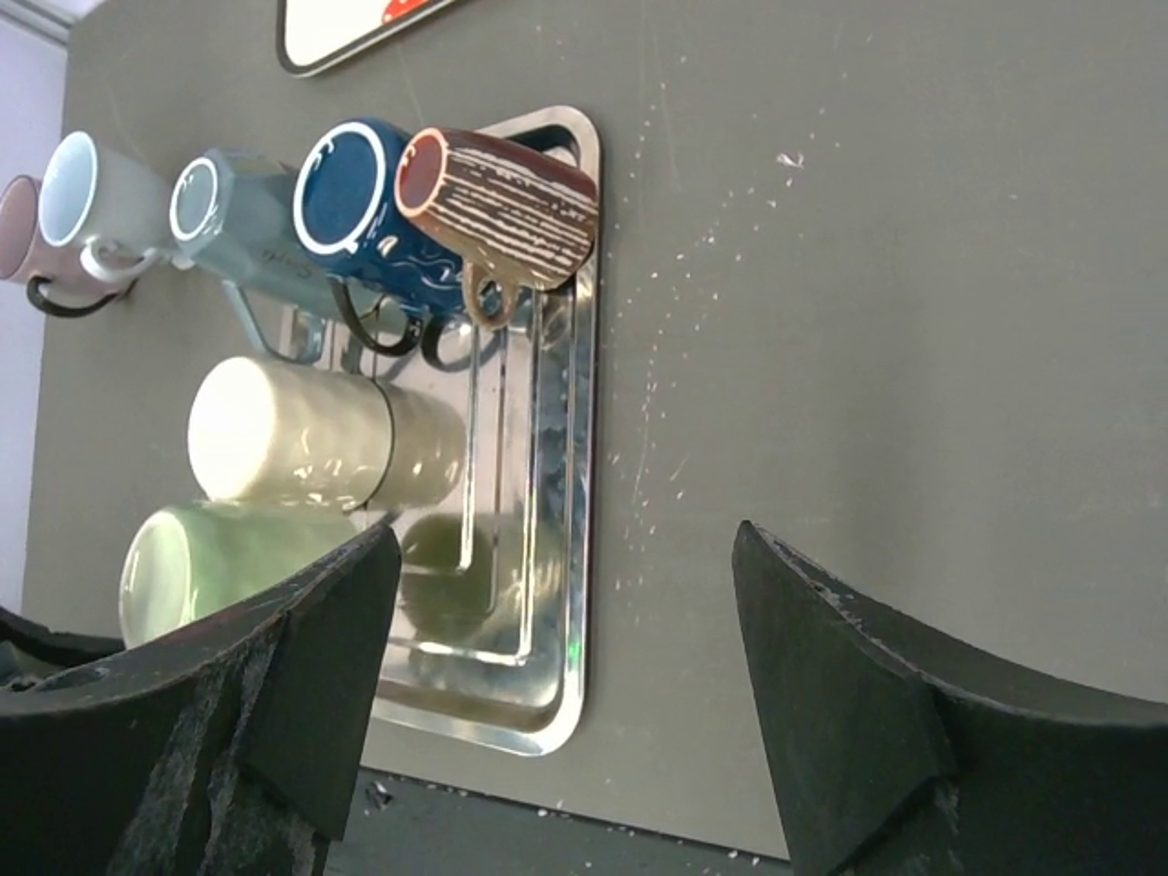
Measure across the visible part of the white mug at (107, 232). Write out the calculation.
True size ≈ 9.2 cm
Endpoints: (86, 270), (145, 167)
Size in the image = √((145 − 86)² + (270 − 167)²) = 119 px
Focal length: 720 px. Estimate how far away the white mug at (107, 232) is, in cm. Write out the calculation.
Distance from the camera = focal length × true size / size in the image = 720 × 9.2 / 119 = 55.7 cm
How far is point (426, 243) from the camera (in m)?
0.37
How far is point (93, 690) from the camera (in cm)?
6.7
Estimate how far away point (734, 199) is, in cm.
34.4
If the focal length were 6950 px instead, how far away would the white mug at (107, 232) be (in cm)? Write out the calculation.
Distance from the camera = focal length × true size / size in the image = 6950 × 9.2 / 119 = 537.3 cm
